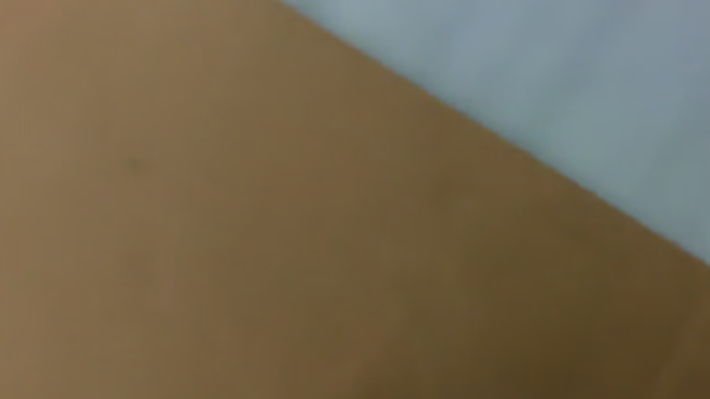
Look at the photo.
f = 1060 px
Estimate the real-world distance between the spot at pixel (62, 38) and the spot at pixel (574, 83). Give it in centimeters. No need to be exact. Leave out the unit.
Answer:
16
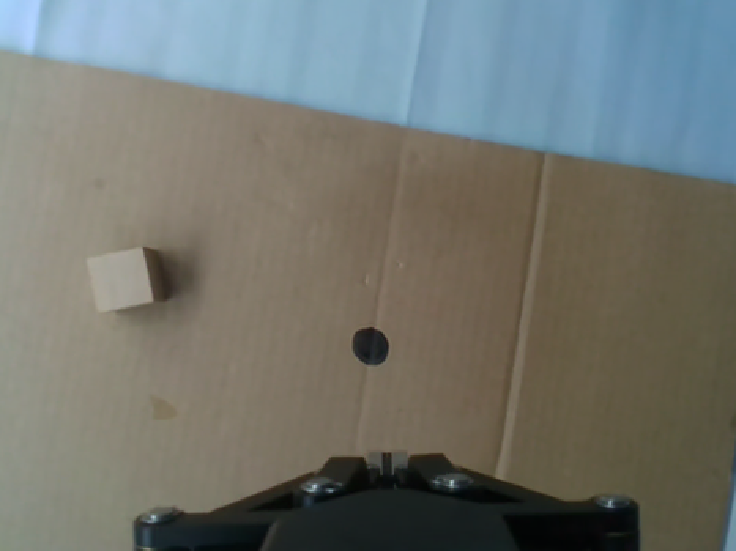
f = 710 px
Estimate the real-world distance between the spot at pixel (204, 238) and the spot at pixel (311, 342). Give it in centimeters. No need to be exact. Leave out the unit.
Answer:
9
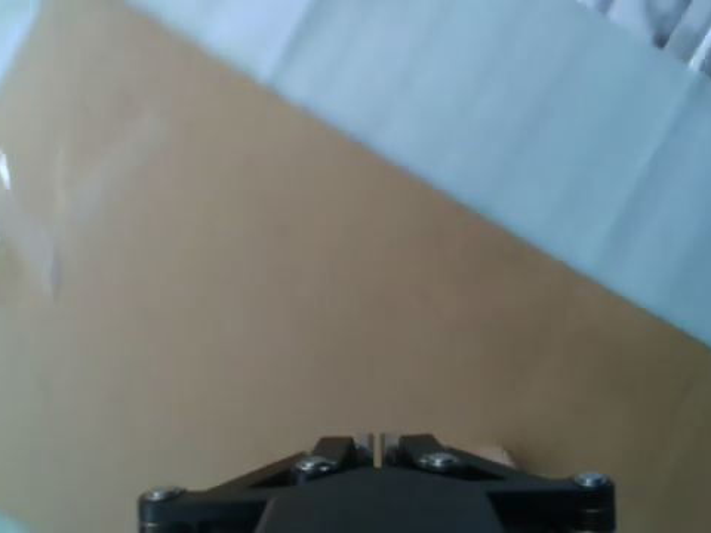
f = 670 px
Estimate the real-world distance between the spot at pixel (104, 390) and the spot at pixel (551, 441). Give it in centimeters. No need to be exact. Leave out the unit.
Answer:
26
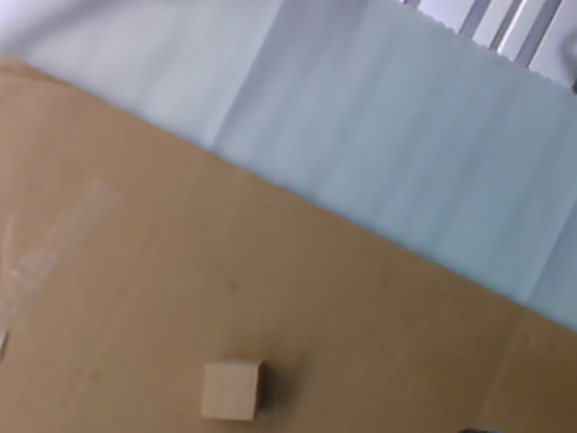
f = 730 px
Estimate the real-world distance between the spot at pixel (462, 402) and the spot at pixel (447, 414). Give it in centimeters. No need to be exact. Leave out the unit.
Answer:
1
